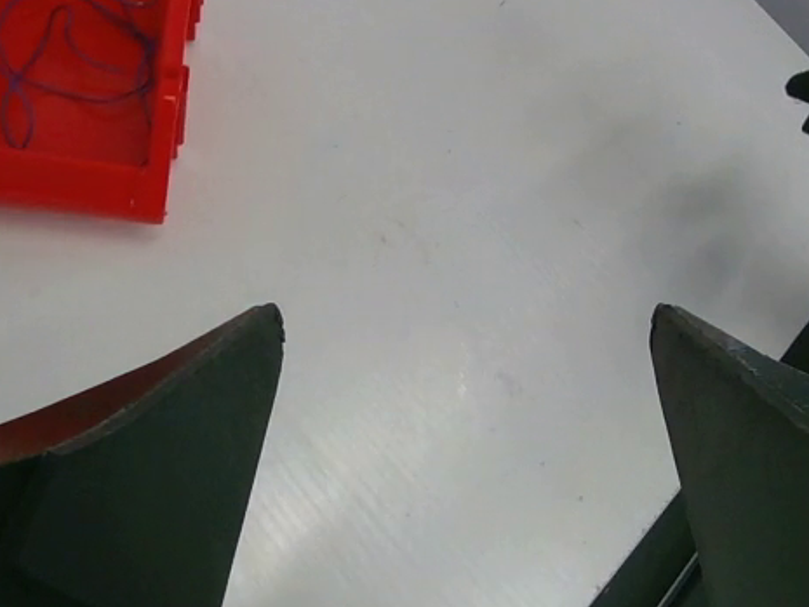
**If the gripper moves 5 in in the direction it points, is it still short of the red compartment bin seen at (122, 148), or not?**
yep

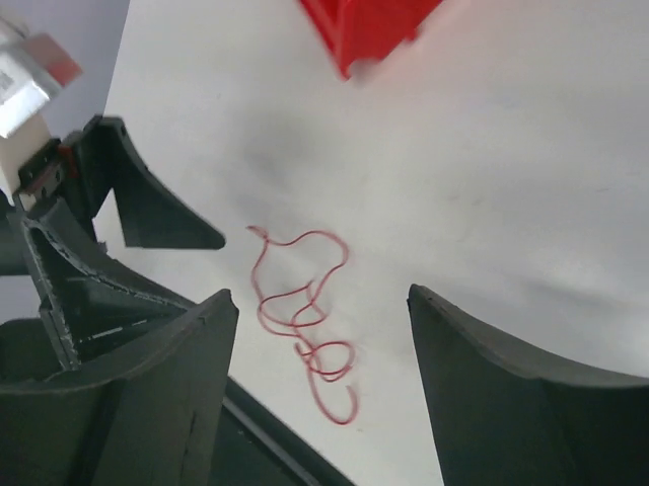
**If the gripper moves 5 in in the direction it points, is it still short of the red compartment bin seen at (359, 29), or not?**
yep

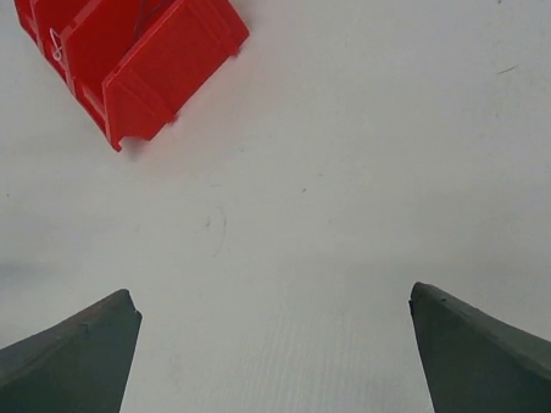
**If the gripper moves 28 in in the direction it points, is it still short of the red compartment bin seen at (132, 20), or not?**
nope

